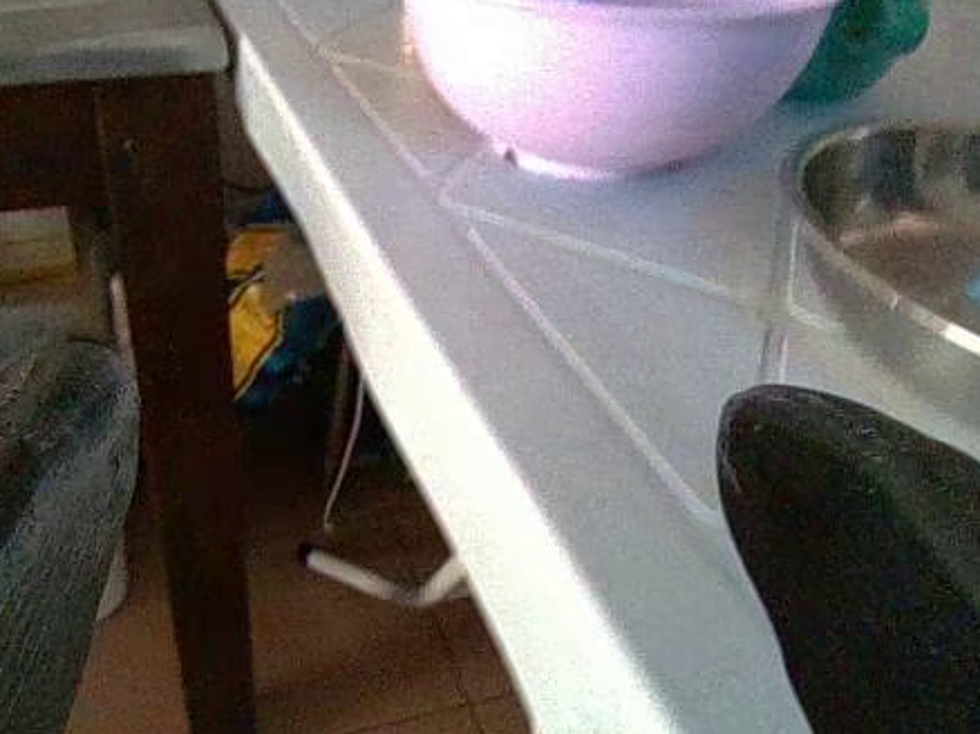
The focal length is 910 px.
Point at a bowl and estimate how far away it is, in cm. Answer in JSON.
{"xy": [607, 36], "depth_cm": 24.5}
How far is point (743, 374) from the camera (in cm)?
21.3
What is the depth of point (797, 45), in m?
0.259
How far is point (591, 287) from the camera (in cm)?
24.4
